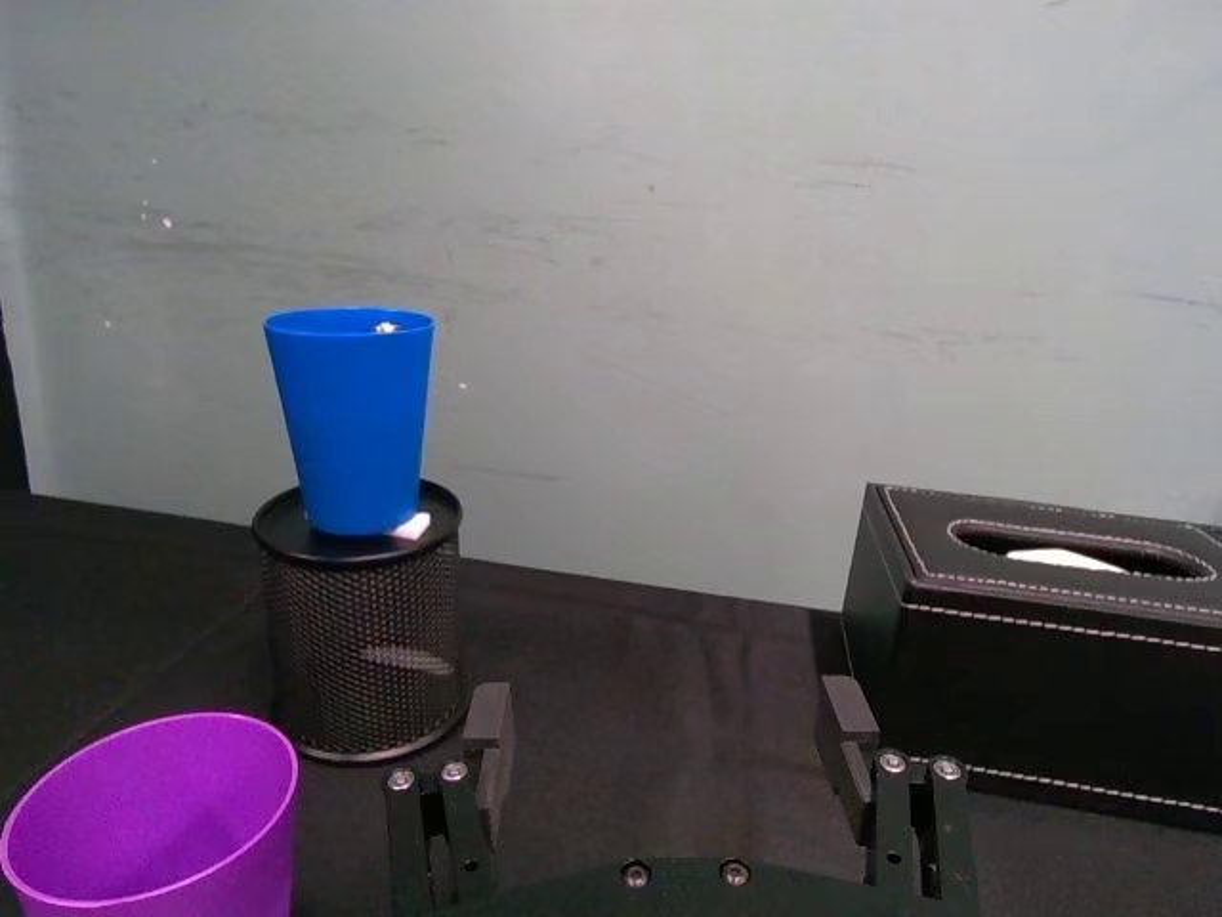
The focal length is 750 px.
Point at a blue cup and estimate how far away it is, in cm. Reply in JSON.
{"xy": [350, 421], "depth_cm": 27.2}
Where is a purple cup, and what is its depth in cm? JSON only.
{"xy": [155, 831], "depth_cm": 21.1}
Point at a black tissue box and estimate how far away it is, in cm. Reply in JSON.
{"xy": [1039, 640], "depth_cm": 29.2}
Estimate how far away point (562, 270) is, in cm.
73.0
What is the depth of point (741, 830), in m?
0.29
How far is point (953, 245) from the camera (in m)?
0.67
